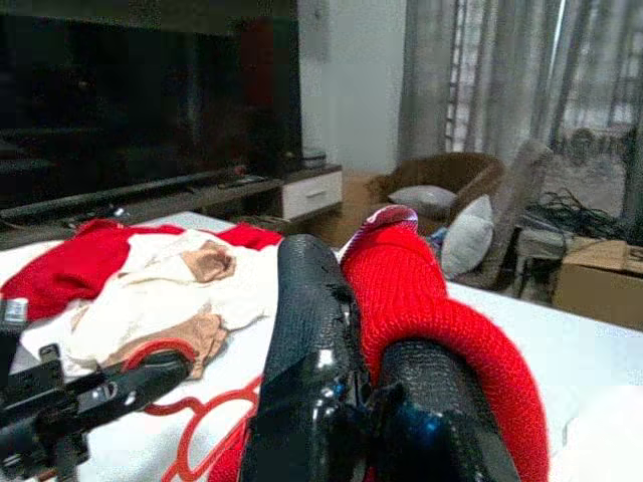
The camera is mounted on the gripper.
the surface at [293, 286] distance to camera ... 72 mm
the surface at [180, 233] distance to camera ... 790 mm
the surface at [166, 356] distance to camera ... 277 mm
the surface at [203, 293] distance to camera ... 625 mm
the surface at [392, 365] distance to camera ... 61 mm
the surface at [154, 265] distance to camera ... 631 mm
